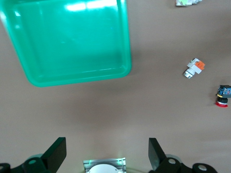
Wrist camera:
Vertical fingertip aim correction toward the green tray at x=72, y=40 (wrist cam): Up.
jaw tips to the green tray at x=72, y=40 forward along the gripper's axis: 279 mm.
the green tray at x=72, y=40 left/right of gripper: Left.
